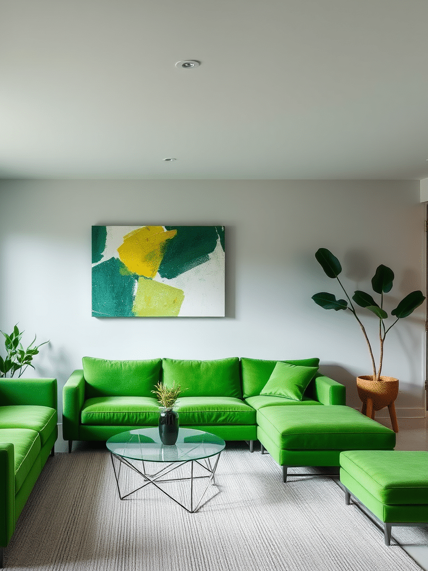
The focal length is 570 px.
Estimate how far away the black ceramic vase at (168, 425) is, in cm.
394.7
